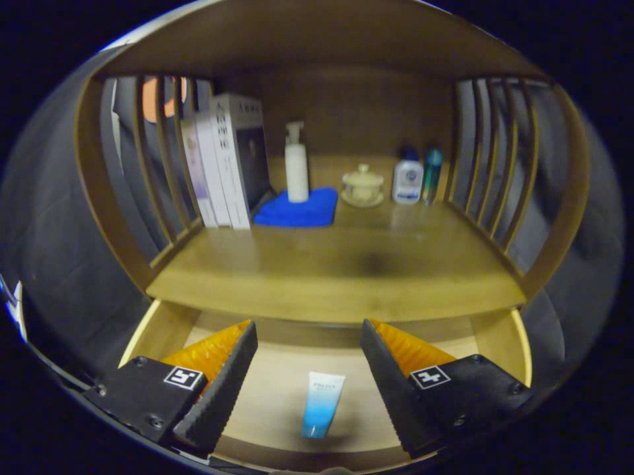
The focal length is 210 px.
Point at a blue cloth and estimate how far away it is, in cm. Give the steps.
Pixel: (281, 213)
Edge pixels: (260, 209), (335, 206)
Apparent size = sqrt((335 - 260)^2 + (209 - 206)^2) = 75 px
Actual size ≈ 13.6 cm
Distance = focal length * actual size / apparent size = 210 * 13.6 / 75 = 38.1 cm
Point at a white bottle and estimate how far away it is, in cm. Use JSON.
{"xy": [296, 150], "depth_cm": 38.5}
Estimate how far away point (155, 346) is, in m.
0.198
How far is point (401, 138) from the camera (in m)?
0.383
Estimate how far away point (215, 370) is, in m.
0.077
